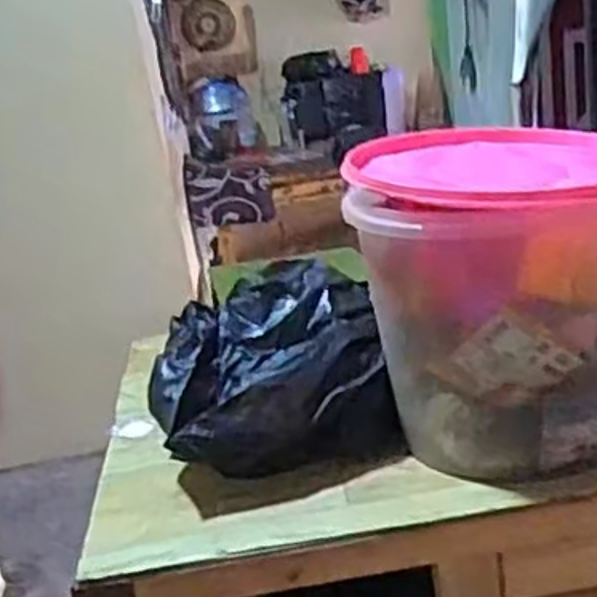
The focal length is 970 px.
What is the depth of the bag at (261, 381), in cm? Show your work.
Edge pixels: (148, 386), (391, 386)
Real size ≈ 22.5 cm
Size in the image = 391 - 148 = 243 px
Depth = focal length * real size / size in the image = 970 * 22.5 / 243 = 89.8 cm
